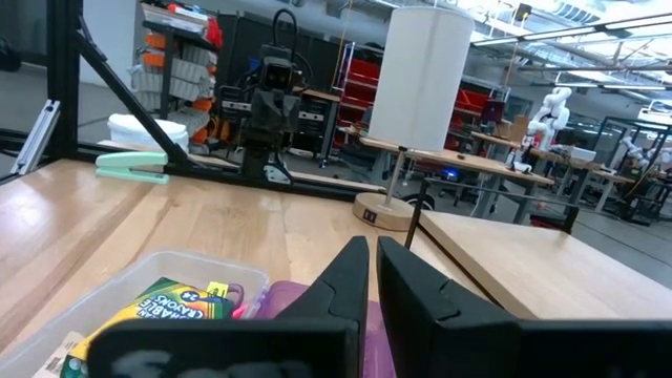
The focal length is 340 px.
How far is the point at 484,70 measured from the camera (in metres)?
5.028

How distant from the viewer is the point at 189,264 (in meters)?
0.377

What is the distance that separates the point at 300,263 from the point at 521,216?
334.1cm

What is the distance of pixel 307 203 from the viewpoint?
0.728 m

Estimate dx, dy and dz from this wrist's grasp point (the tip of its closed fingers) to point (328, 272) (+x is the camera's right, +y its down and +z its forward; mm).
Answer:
(-13, 0, -32)

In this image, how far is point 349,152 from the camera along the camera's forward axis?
3.602 meters

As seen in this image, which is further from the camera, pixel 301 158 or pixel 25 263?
pixel 301 158

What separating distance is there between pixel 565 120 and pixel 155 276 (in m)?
3.580

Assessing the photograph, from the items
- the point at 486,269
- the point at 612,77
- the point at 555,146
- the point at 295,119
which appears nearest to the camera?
the point at 486,269

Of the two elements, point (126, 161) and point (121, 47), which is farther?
point (121, 47)

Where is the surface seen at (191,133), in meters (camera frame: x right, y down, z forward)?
(-1.156, -0.449, 2.677)

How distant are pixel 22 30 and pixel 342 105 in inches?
138.08

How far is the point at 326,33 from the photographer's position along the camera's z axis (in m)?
4.644

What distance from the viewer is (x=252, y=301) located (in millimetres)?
335

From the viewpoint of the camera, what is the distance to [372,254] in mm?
553

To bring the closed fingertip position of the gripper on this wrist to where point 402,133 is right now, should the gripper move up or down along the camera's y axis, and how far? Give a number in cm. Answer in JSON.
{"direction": "up", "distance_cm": 12.4}

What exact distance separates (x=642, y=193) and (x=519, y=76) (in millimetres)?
2402

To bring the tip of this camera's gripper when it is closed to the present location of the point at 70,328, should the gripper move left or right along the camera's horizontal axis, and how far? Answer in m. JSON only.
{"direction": "left", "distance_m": 0.216}

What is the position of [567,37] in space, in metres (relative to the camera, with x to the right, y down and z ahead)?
(3.092, -2.064, 4.528)

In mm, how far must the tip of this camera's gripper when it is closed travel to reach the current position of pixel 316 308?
50

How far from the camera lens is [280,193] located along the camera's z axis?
0.747 meters

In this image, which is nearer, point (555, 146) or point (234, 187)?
point (234, 187)

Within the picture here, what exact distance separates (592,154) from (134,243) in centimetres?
400.9

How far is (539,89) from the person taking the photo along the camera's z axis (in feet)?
16.470

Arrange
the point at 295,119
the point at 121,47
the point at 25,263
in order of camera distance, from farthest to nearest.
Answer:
the point at 121,47
the point at 295,119
the point at 25,263

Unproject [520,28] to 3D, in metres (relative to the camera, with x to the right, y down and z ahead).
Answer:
(2.544, -2.255, 4.694)

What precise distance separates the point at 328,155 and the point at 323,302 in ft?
13.768
